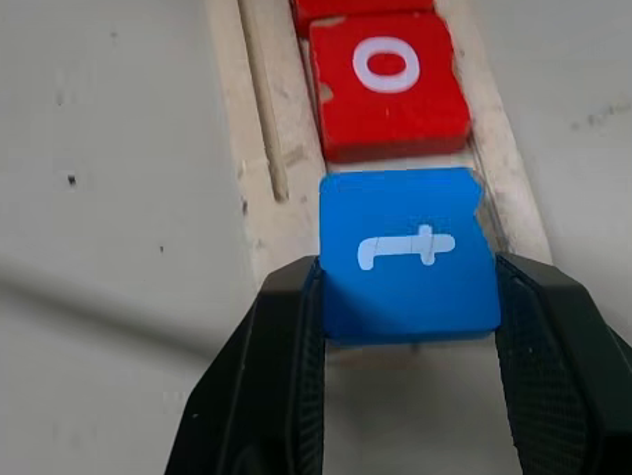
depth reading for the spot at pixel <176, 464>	60mm
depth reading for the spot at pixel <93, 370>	103mm
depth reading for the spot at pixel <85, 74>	120mm
